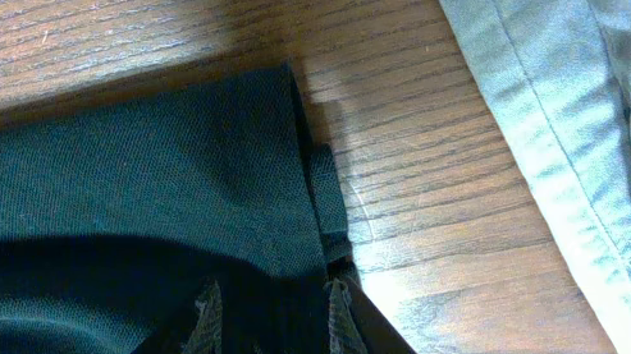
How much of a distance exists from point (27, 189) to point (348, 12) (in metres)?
0.11

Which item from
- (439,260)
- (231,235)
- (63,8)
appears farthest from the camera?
(439,260)

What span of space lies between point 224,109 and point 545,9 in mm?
91

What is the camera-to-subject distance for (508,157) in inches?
5.47

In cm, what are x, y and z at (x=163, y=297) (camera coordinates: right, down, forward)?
(-4.9, 3.9, 13.2)

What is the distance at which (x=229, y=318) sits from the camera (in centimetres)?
13.5

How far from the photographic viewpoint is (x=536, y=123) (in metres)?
0.13

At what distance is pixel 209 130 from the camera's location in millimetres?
116

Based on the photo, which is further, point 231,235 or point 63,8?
point 231,235

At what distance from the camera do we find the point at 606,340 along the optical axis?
0.18 metres

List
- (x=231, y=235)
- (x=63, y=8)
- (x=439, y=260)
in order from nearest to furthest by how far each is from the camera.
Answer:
(x=63, y=8)
(x=231, y=235)
(x=439, y=260)

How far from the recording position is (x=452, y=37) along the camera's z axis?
0.393 feet

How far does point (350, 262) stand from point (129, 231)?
0.250 feet

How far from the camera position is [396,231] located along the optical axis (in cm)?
14.9

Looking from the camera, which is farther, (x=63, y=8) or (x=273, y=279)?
(x=273, y=279)

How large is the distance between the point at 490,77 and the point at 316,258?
0.07 meters

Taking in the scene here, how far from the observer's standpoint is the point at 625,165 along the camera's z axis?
0.14 meters

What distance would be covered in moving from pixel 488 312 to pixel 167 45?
0.497 ft

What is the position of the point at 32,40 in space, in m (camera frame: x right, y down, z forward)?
(-0.081, -0.039, 0.109)

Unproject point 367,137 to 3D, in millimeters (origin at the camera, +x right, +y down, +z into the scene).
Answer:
(16, -13, 132)

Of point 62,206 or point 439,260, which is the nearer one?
point 62,206

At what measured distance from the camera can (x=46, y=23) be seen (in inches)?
4.22

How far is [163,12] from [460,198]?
110mm
